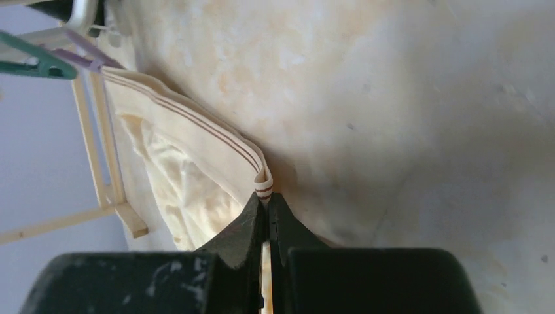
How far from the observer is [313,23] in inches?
4.83

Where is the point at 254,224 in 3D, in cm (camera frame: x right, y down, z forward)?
(-0.8, 2.3, 9.9)

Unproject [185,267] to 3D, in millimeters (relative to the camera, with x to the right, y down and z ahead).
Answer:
(-11, 13, 33)

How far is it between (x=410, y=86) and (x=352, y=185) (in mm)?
47

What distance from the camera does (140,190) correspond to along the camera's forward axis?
43.7 centimetres

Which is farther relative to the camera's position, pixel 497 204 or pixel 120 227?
pixel 120 227

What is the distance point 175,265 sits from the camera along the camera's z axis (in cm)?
3.3

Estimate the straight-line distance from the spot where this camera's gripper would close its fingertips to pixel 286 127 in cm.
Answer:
3.8

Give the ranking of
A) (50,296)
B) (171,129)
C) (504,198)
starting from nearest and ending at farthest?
(50,296)
(504,198)
(171,129)

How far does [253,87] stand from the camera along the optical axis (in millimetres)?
164

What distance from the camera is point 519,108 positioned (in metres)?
0.076

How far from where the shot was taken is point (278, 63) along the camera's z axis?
14.4cm

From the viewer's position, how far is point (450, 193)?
0.093m

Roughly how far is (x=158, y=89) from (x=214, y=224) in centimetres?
12.1

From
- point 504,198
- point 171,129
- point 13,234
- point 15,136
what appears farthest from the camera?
point 15,136

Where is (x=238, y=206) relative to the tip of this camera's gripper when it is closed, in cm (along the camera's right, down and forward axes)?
(-2.2, 1.1, 4.1)

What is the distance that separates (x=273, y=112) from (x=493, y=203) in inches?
4.10

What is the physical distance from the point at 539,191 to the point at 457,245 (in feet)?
0.097

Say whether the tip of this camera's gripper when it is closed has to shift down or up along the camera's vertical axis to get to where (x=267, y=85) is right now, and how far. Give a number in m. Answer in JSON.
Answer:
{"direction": "up", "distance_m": 0.060}

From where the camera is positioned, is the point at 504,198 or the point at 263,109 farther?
the point at 263,109

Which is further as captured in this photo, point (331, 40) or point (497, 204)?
point (331, 40)

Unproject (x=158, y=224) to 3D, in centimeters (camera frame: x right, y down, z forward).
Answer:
(-16.7, 9.1, 39.5)

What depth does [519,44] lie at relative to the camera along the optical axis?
0.073 m

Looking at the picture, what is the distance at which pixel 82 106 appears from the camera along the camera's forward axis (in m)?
0.470

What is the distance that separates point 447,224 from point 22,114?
80.2 centimetres

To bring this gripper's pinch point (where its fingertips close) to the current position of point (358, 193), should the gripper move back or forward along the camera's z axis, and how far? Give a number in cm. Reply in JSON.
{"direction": "back", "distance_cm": 2.7}
